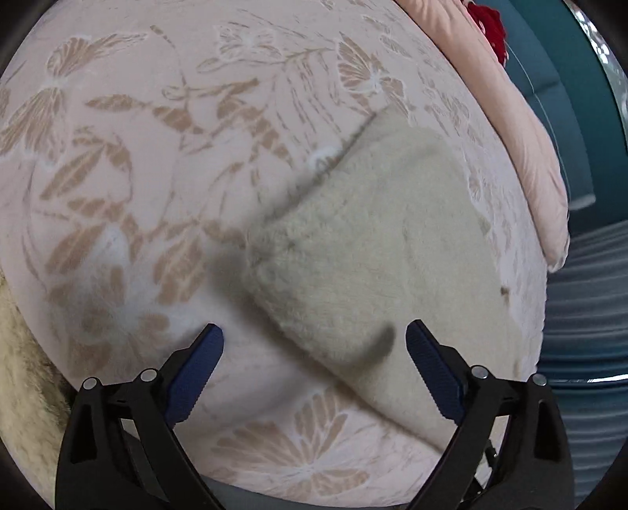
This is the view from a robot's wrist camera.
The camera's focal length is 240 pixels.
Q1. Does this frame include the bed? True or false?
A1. true

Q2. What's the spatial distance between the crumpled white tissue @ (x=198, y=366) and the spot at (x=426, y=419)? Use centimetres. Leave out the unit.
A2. not in view

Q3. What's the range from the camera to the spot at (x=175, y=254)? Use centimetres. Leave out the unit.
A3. 10.1

